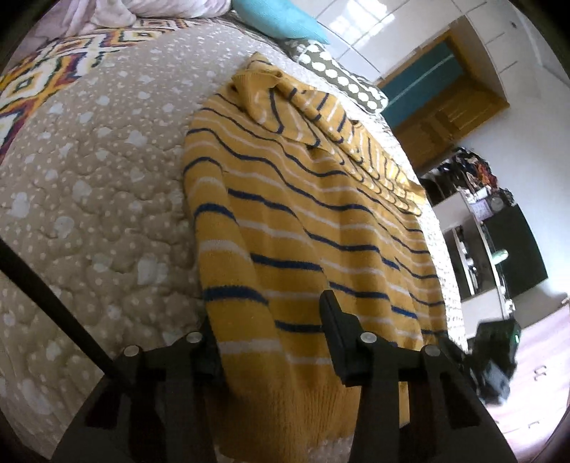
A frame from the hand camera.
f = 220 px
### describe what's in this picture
A striped mustard yellow cloth or garment lies on a speckled grey bed, with black gripper parts in the foreground and cushions and furniture behind.

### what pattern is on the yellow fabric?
It has dark blue and pale stripes on a mustard yellow background.

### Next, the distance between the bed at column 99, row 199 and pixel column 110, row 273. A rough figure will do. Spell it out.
five centimetres

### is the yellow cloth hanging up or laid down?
Laid down, partly folded over

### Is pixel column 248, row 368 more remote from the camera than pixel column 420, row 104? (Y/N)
N

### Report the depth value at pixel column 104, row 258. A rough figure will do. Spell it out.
eight centimetres

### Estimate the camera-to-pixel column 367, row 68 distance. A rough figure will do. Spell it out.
one hundred fifty-eight centimetres

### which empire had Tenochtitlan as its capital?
Tenochtitlan was the capital of the Aztec Empire.

